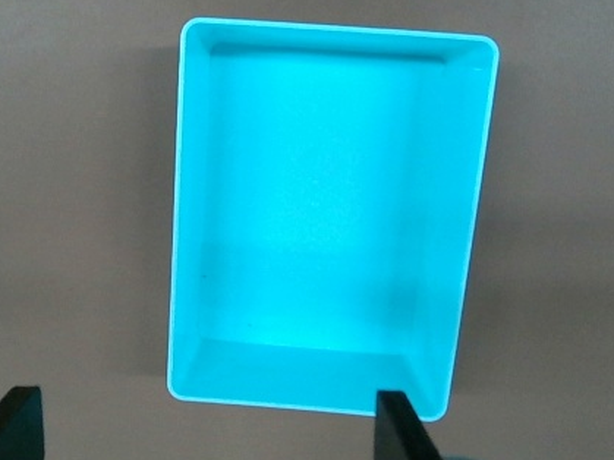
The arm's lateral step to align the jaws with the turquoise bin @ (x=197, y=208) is 3.6 cm to the left.
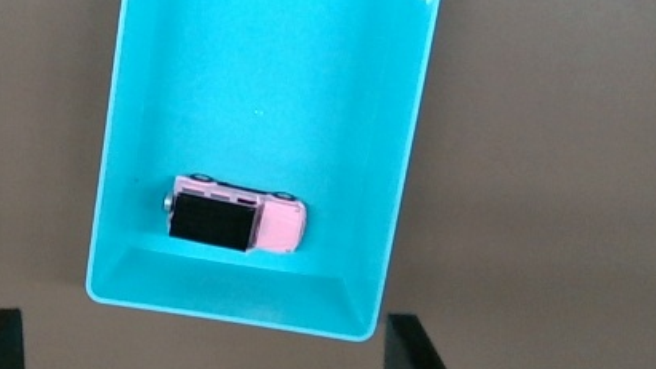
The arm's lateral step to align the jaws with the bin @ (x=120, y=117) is 9.5 cm to the left.
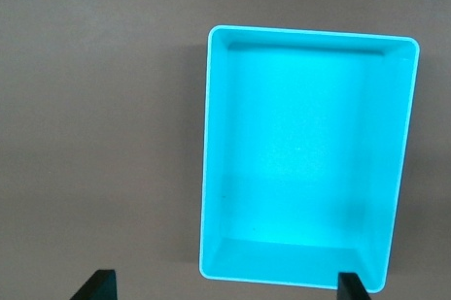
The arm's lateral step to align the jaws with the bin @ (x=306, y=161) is 9.0 cm to the right.
